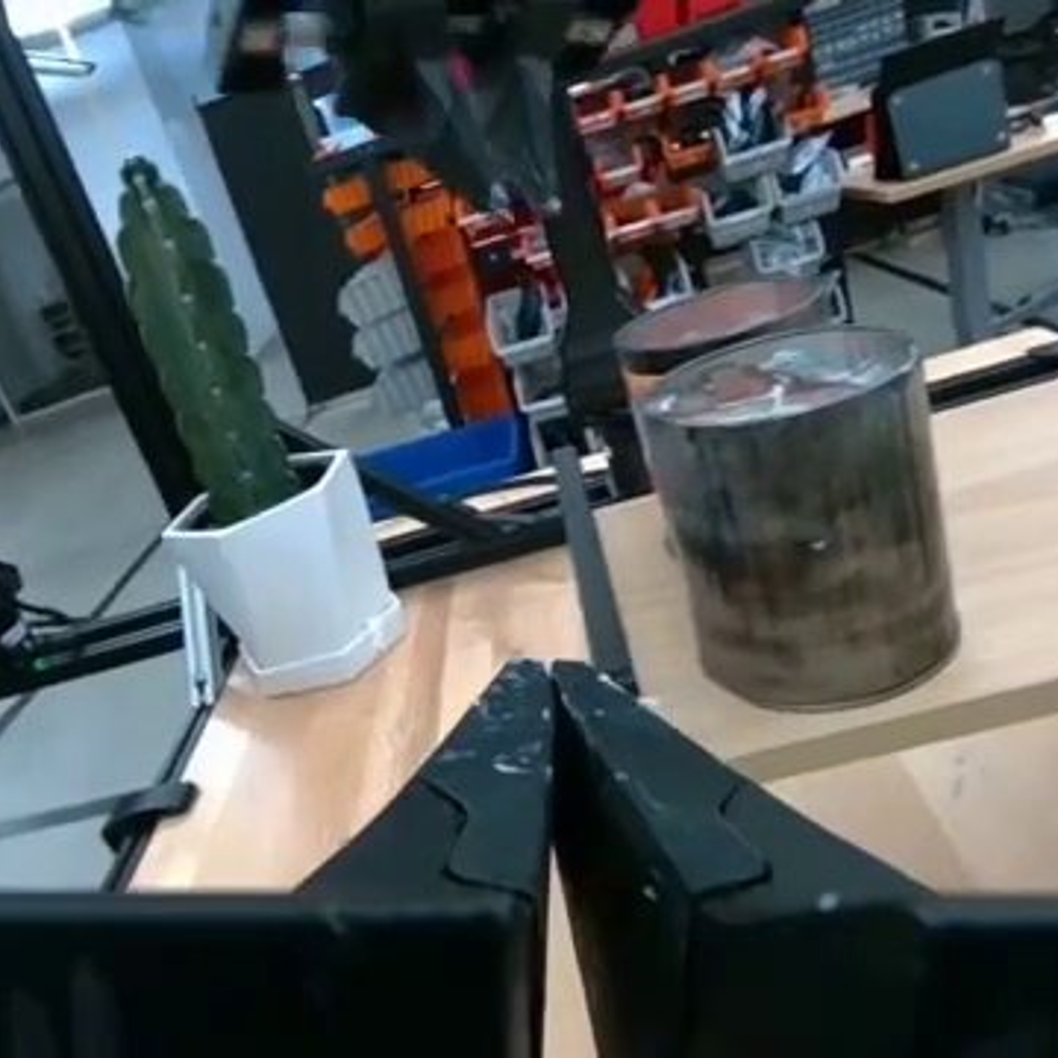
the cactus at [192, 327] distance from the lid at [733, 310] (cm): 38.6
